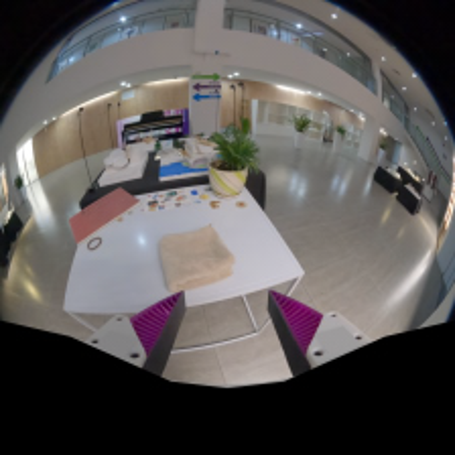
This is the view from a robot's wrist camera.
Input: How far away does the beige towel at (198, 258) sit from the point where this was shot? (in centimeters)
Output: 49 cm
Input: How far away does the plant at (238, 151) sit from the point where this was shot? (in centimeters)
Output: 67 cm
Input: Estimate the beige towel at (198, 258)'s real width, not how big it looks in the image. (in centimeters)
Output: 19 cm
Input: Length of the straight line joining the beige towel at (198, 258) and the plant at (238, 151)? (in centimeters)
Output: 45 cm
